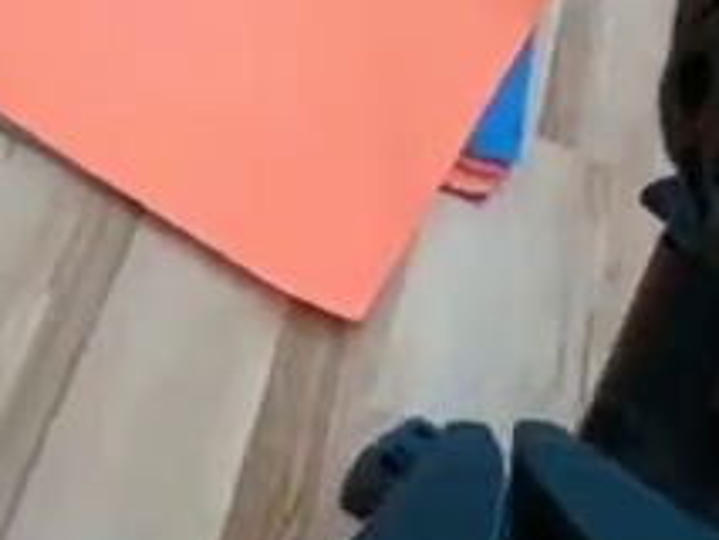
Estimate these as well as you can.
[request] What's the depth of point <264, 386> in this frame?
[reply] 43.0 cm
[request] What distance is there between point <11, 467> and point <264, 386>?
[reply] 9.8 cm
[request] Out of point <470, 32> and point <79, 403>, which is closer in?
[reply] point <79, 403>
